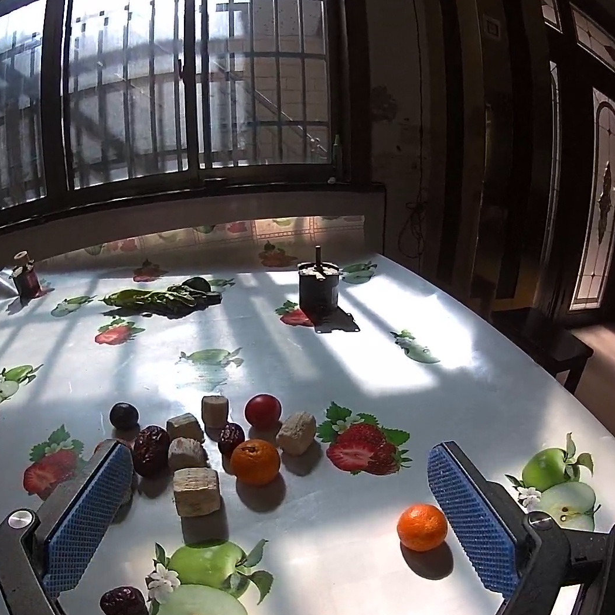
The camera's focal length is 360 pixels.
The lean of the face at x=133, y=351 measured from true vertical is 90 deg.
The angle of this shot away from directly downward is 66 deg.
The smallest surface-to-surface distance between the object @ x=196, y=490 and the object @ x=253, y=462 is 17 mm.
